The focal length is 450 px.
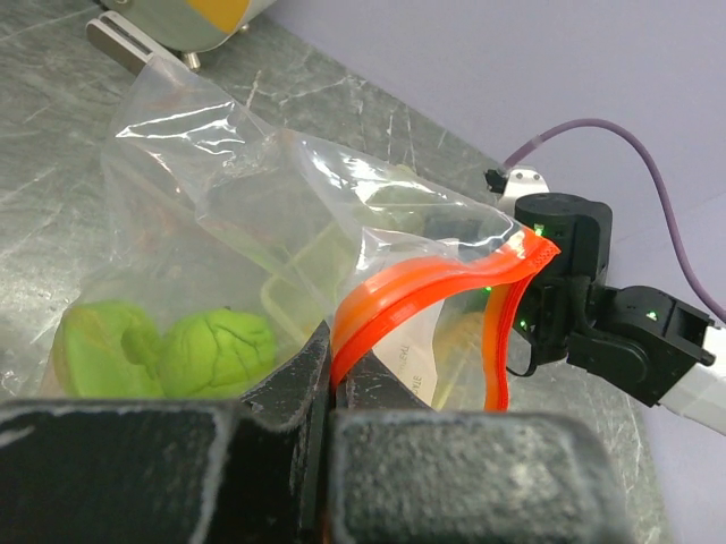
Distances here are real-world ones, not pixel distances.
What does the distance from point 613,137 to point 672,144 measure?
0.106 metres

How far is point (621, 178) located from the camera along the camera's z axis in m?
0.879

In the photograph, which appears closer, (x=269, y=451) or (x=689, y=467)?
(x=269, y=451)

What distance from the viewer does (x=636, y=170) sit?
0.856m

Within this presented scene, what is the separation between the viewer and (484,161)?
0.854 meters

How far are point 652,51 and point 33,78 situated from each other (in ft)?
2.613

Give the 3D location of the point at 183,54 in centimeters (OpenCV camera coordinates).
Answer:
(-20.9, -25.7, 51.3)

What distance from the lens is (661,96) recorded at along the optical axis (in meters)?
0.713

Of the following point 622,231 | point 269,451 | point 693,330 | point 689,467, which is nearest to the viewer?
point 269,451

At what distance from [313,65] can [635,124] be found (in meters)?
0.560

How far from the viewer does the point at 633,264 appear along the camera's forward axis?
98.2 centimetres

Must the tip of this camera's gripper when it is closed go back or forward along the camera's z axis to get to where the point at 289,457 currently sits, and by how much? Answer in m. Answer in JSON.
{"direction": "back", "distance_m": 0.100}

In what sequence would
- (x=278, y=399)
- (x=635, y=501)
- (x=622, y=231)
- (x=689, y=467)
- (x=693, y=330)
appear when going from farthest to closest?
(x=622, y=231)
(x=689, y=467)
(x=635, y=501)
(x=693, y=330)
(x=278, y=399)

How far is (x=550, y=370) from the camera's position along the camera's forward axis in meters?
0.710

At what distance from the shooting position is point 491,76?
719mm

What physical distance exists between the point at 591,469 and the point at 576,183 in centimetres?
99.3

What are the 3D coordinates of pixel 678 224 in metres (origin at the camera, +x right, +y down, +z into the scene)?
(0.668, -0.105, 0.925)

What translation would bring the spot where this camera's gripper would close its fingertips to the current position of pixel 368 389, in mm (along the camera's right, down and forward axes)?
(0, 4, -62)

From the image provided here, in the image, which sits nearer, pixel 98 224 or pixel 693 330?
pixel 693 330

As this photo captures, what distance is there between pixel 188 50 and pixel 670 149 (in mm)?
820

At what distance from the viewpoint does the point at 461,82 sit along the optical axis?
2.408ft

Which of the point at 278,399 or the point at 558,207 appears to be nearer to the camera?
the point at 278,399

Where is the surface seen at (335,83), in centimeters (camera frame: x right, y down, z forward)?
(-4.2, -30.0, 69.2)

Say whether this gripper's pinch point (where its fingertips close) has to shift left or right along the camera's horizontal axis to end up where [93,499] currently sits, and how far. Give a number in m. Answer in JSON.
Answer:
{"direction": "left", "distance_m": 0.020}

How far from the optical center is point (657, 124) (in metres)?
0.758

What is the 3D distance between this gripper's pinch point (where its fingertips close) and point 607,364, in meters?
0.268

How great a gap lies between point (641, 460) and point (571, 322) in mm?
586
